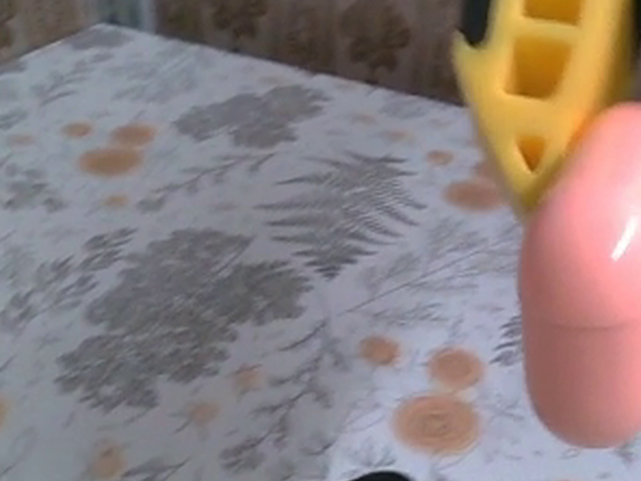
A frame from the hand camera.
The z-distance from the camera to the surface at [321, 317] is 439 millimeters.
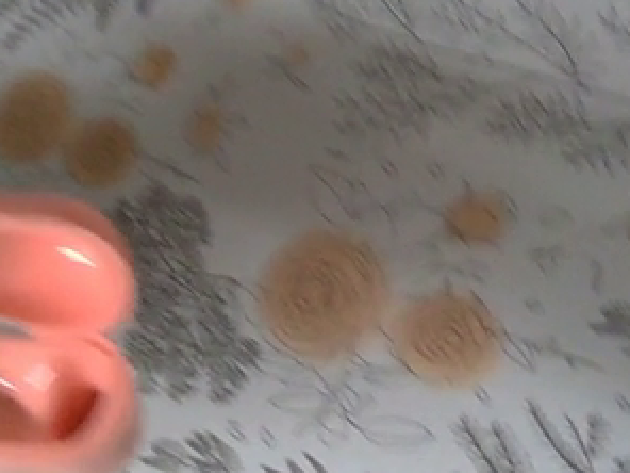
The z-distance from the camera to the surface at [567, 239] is 249 millimeters.
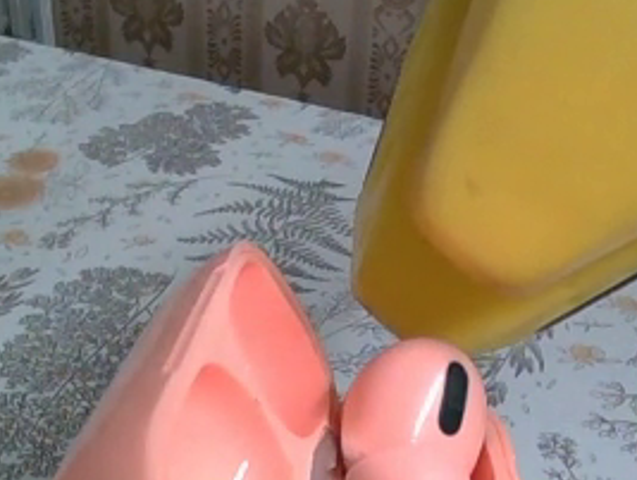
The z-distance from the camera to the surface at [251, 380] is 81 millimeters.
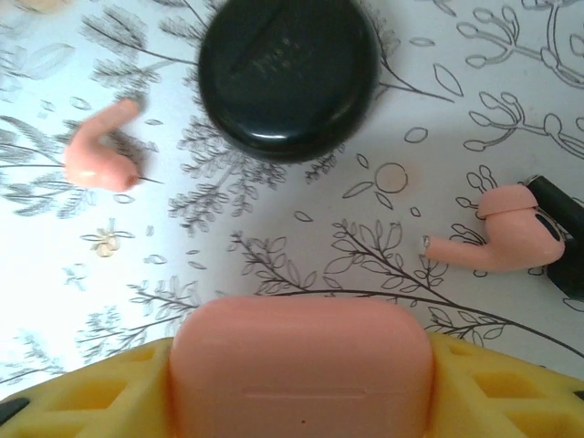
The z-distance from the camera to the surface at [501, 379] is 69 millimeters.
